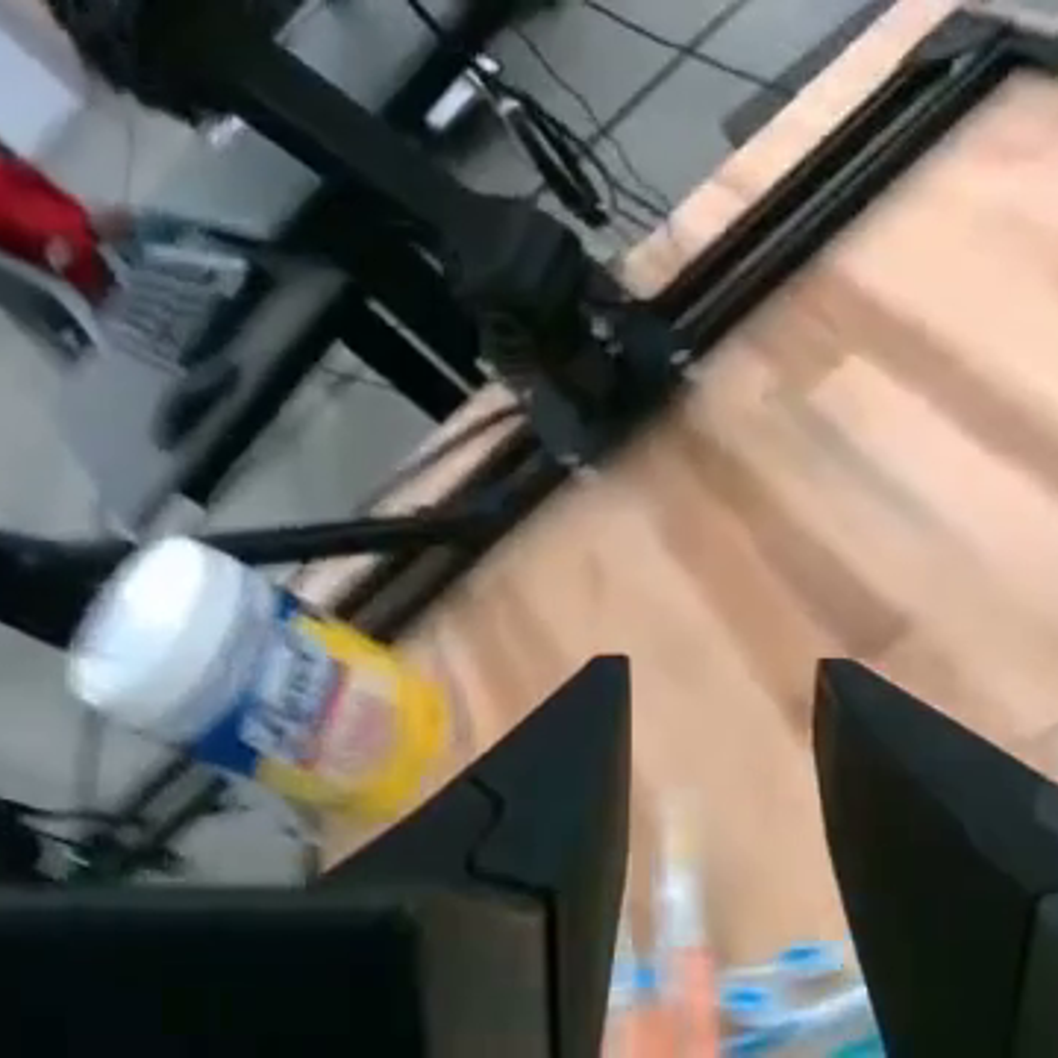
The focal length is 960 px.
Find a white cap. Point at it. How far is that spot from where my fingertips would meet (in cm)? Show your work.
Where the fingertips would meet: pixel (724, 693), depth ≈ 10.9 cm
White cap: pixel (166, 618), depth ≈ 50.4 cm
Ahead = object depth - fingertip depth = 50.4 - 10.9 = 39.5 cm
Right of the fingertips ≈ -25.7 cm
Down from the fingertips ≈ 2.8 cm
Distance = √(ahead² + right² + down²) = √(39.5² + (-25.7)² + 2.8²) = 47.2 cm
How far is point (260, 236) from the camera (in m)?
1.01
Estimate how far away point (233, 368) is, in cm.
100.5
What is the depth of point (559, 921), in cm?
6.4
